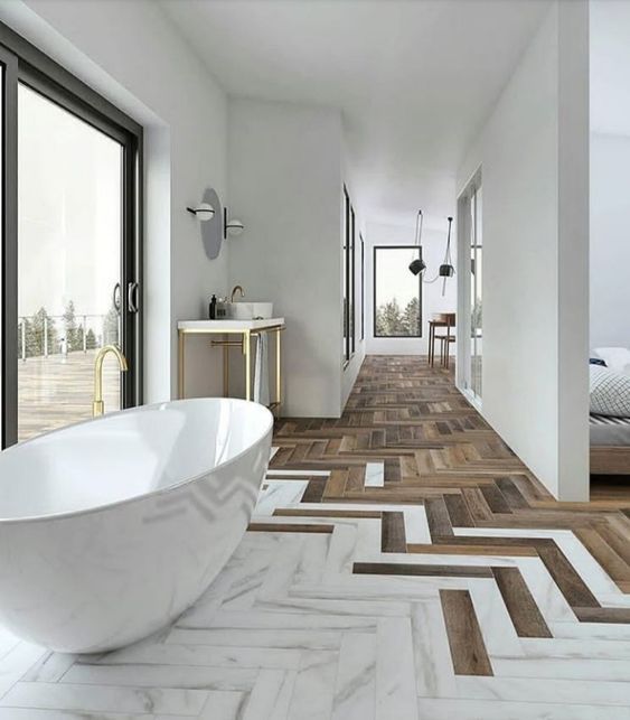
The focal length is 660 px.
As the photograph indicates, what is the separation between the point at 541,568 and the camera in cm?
240

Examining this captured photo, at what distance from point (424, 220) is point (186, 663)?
1080 cm

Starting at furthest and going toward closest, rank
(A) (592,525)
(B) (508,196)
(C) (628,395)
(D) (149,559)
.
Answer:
(B) (508,196) → (C) (628,395) → (A) (592,525) → (D) (149,559)

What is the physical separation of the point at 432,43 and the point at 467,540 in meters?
2.99

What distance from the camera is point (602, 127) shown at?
231 inches

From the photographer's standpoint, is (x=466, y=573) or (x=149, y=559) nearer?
(x=149, y=559)

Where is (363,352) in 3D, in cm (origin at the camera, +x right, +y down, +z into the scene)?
(86, -14, 1186)

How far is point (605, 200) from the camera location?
20.3ft

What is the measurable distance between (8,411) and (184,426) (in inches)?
28.0

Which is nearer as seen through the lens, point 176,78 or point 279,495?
point 279,495

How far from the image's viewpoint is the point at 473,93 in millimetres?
4859

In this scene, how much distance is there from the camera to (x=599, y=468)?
11.2ft

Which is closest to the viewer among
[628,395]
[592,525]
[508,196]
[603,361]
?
[592,525]

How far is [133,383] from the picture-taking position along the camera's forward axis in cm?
402

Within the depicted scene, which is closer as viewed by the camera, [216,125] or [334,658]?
[334,658]

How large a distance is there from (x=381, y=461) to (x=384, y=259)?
375 inches

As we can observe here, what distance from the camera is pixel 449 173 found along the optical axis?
7582 millimetres

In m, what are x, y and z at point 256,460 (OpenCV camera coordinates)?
(-0.18, 0.31, 2.04)

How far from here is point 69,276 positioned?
328 centimetres

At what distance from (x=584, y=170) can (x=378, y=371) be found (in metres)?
7.08

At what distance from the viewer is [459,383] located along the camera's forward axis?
7.72 meters

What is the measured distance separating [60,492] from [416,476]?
2.04 m

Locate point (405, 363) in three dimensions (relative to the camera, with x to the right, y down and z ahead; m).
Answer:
(1.57, 0.06, 11.46)
